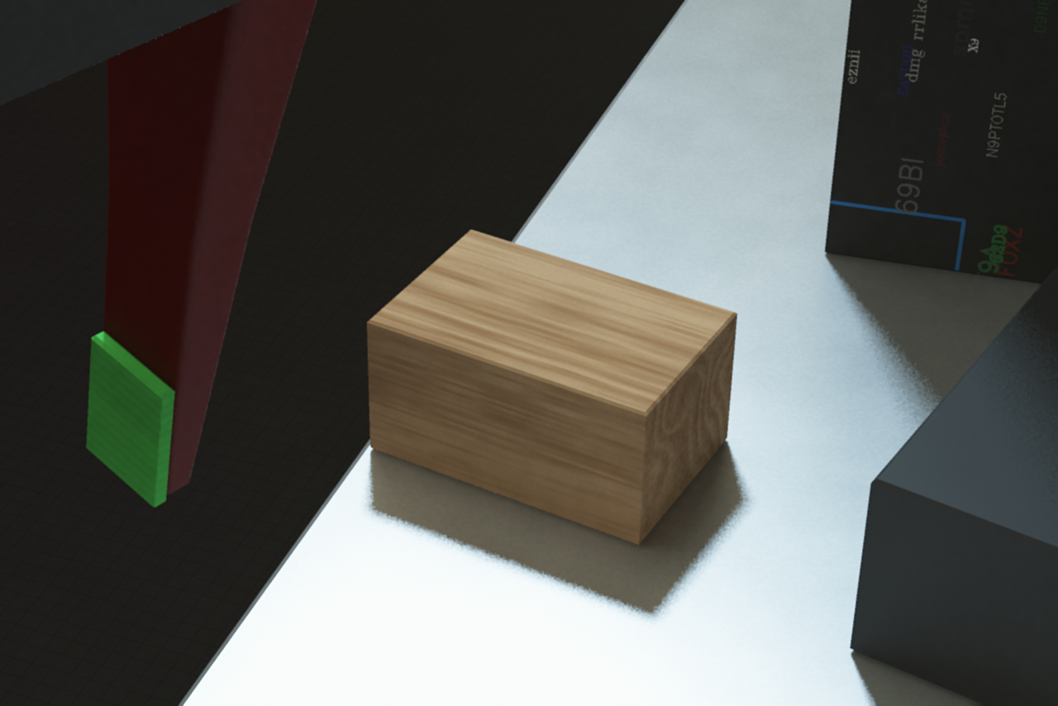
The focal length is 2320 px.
1. How long do you think the block at (551, 383) is (inches)? Leave out the unit.
3.0
2. Ignore everything else; how wide is the block at (551, 383) (inches)? Leave out the unit.
2.0
